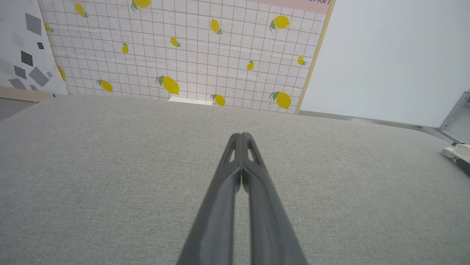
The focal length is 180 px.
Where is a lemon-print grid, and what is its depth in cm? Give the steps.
Pixel: (206, 63)
Edge pixels: (49, 37), (311, 60)
Span in pixels = sqrt((311 - 49)^2 + (60 - 37)^2) = 263 px
Physical span ≈ 119.4 cm
Depth = focal length * physical span / span in pixels = 180 * 119.4 / 263 = 81.7 cm
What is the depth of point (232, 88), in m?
0.900
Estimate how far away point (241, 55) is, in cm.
81.9
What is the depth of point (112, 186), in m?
0.215
